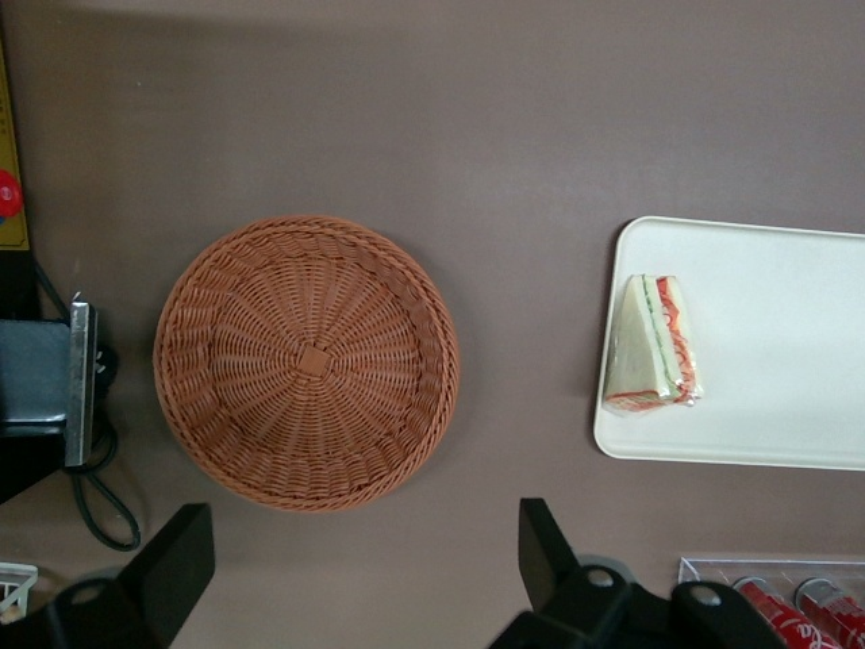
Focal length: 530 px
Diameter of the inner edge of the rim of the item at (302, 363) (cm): 27.4
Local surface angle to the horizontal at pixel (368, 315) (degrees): 2
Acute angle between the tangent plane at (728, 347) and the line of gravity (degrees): 89
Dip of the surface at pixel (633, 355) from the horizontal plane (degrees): 85
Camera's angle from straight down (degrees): 8
